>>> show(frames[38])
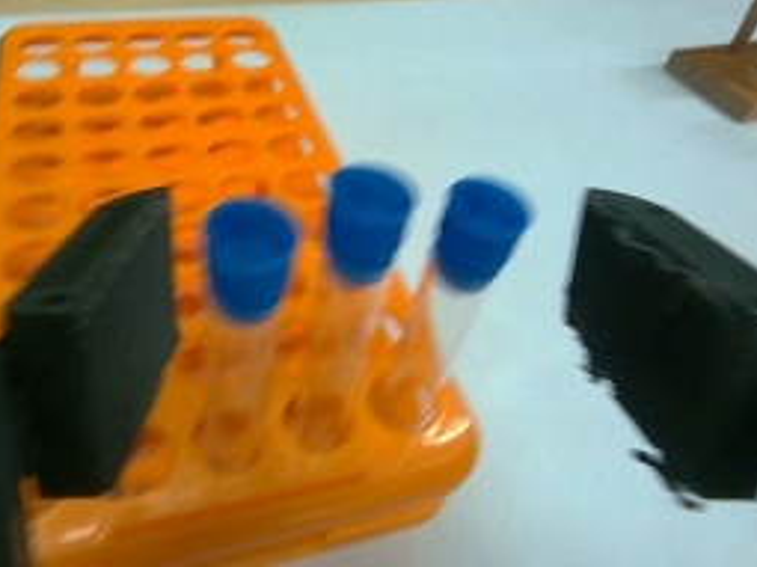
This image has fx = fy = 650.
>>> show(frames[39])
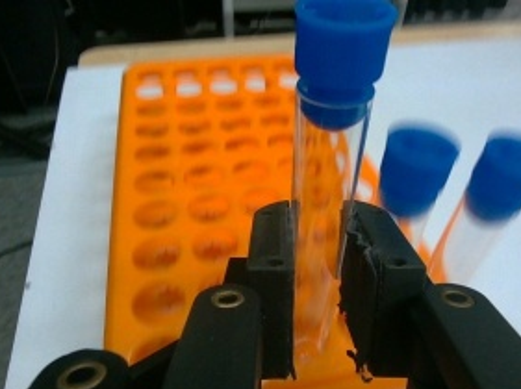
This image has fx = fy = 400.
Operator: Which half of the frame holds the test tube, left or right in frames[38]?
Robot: Left.
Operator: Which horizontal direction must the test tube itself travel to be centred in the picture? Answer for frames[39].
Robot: Left.
